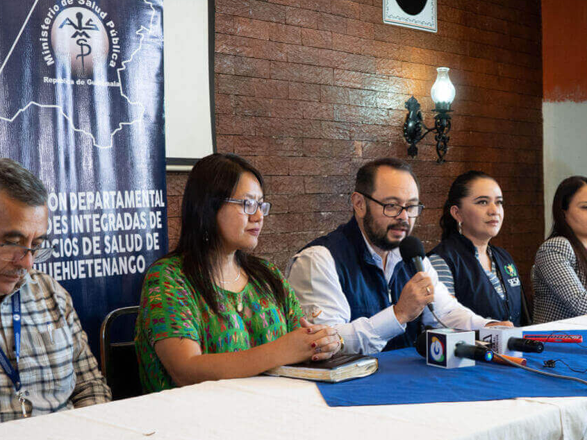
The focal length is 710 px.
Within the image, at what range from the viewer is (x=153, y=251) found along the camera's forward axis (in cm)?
328

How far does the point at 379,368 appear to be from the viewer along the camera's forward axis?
1793 millimetres

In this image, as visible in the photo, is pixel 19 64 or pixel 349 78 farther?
pixel 349 78

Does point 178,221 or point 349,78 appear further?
point 349,78

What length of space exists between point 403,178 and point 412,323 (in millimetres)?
548

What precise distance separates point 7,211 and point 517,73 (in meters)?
4.27

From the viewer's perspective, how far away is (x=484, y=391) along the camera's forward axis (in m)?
1.50

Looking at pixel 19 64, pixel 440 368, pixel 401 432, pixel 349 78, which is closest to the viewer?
pixel 401 432

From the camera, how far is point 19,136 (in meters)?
2.88

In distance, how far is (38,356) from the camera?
6.08ft

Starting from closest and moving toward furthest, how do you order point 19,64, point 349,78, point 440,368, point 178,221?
point 440,368 < point 19,64 < point 178,221 < point 349,78

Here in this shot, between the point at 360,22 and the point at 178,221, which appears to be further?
the point at 360,22

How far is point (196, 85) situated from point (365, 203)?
1350 millimetres

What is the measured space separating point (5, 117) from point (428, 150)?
2.64 m

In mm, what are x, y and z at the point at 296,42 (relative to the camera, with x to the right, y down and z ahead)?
(17, -985, 3938)

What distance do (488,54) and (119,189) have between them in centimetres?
301

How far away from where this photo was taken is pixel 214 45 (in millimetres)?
3578

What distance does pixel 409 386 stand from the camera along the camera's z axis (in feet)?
5.11

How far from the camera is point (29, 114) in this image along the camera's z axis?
114 inches

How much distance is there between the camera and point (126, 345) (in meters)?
2.23

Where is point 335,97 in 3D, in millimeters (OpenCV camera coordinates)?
(243, -714, 4117)

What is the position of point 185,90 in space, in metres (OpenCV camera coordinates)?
(-0.52, -0.63, 3.48)

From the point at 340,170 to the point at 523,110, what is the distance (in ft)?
6.22
